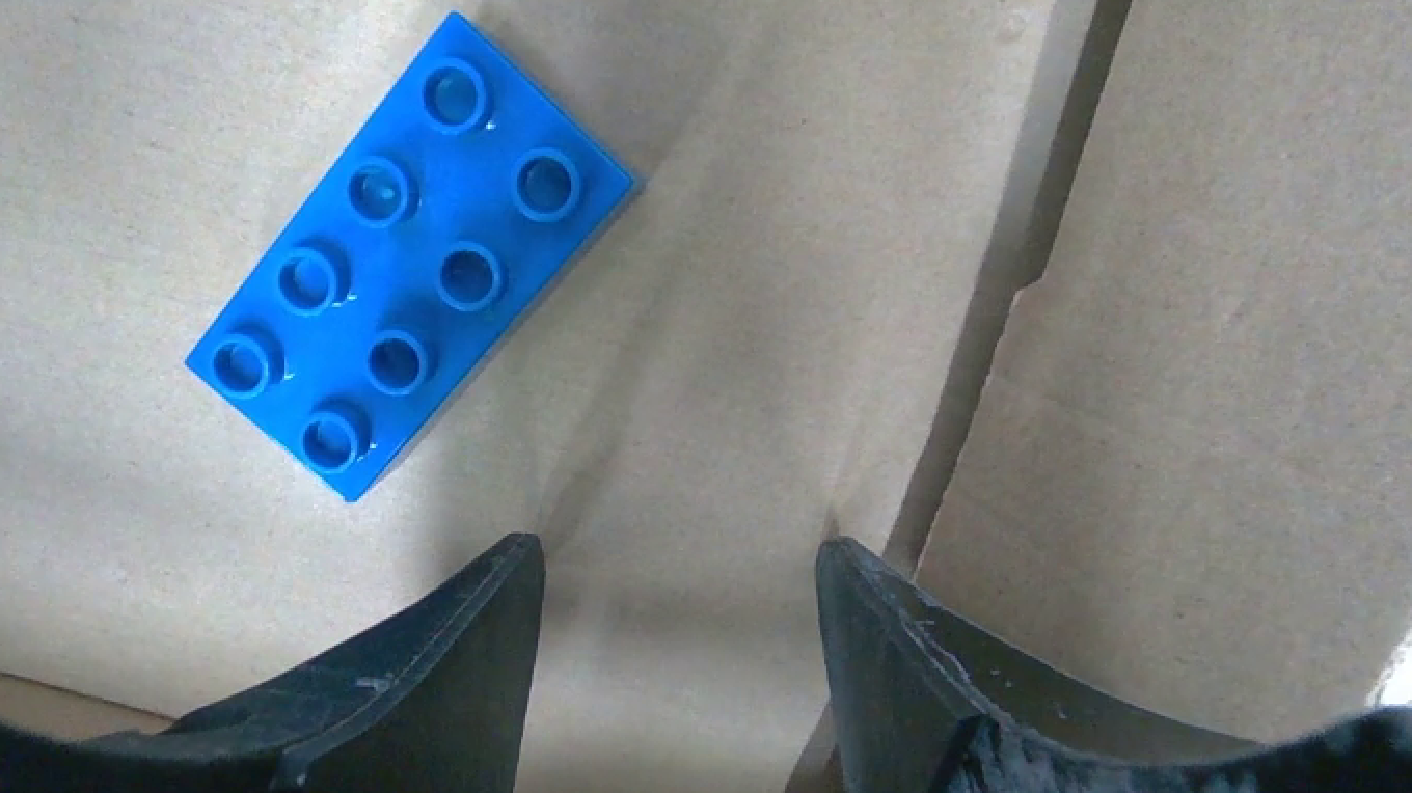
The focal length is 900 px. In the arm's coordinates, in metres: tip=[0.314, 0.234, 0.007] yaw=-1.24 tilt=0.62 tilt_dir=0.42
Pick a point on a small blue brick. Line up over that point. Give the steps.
Small blue brick: at (470, 189)
Spot straight below the gripper: (682, 543)
Offset right in the image ≈ -0.029 m
Offset up in the image ≈ 0.058 m
Image right, in the arm's axes = (cos(yaw), sin(yaw)) = (cos(-1.24), sin(-1.24)) = (0.325, -0.946)
Image up, in the arm's axes = (-sin(yaw), cos(yaw)) = (0.946, 0.325)
Move = offset right · image right + offset up · image up = -0.029 · (0.325, -0.946) + 0.058 · (0.946, 0.325) = (0.045, 0.046) m
Goal = tip + move = (0.314, 0.234) + (0.045, 0.046) = (0.359, 0.280) m
Length of the move = √(0.045² + 0.046²) = 0.064 m
Lined up already (within 0.02 m)? 0.064 ≥ 0.02, so no
